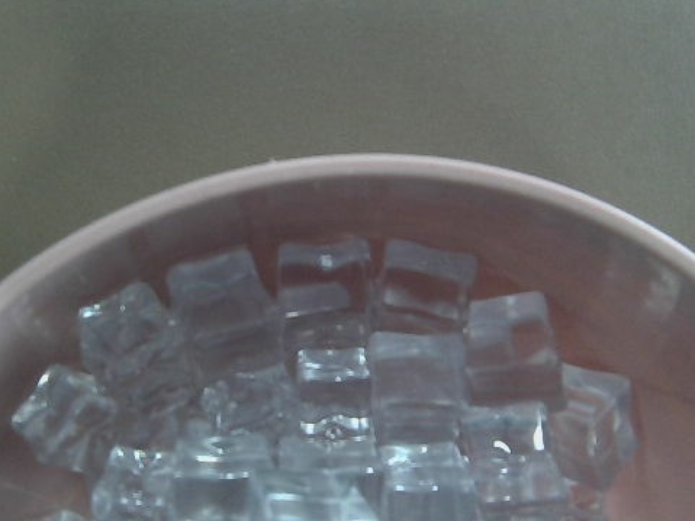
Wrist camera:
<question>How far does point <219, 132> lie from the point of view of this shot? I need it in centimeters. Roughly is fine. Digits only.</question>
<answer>20</answer>
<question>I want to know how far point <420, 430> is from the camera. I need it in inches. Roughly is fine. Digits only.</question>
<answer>7</answer>
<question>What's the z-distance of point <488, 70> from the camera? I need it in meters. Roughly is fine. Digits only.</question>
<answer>0.21</answer>
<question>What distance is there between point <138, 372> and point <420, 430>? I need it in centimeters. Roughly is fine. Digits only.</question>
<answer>7</answer>
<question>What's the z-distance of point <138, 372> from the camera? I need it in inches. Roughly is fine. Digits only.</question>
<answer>6</answer>
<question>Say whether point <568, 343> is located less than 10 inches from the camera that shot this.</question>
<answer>Yes.</answer>
